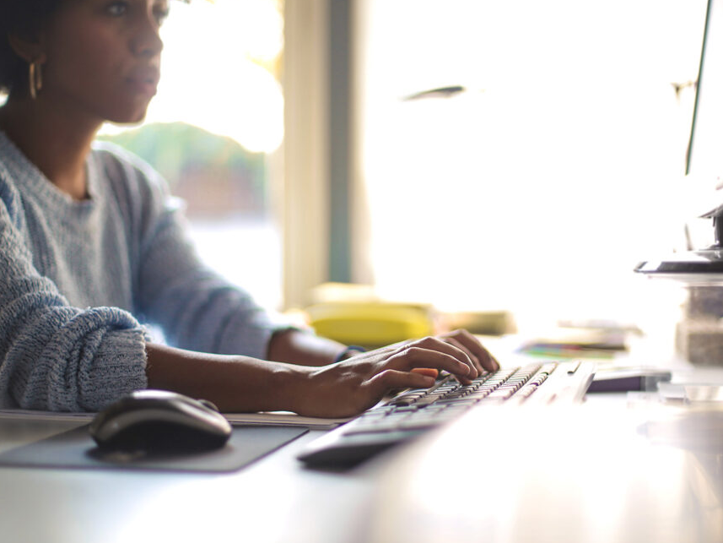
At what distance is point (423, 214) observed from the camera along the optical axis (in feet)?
8.75

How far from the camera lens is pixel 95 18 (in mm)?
1193

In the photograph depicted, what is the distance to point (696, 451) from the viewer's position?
56 cm

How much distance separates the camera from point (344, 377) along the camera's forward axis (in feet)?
2.52

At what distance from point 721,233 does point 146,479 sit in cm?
66

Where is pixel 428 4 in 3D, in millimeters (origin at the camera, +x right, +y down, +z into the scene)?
(241, -961, 2640)

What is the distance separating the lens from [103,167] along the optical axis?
1396 mm

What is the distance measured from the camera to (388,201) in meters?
2.75

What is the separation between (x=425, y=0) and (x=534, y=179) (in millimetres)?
785

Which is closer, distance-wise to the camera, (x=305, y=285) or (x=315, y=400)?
(x=315, y=400)

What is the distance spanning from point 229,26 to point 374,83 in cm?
57

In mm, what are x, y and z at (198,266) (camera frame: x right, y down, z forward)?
(-308, -10, 1406)

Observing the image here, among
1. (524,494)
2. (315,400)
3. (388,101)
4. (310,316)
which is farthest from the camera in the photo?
(388,101)

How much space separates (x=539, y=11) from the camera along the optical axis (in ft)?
7.90

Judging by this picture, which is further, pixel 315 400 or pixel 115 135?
pixel 115 135

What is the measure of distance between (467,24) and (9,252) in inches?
80.7

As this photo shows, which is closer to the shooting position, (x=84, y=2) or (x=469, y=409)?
(x=469, y=409)

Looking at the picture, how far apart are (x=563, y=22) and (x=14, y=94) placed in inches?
68.4

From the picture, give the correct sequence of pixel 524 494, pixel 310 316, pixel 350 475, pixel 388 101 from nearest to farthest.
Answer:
pixel 524 494 → pixel 350 475 → pixel 310 316 → pixel 388 101

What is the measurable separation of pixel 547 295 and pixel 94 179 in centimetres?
156

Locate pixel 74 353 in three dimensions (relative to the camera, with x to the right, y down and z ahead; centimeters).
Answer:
(-30, 9, 78)

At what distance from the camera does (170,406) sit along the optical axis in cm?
60

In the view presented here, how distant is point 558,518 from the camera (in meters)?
0.37
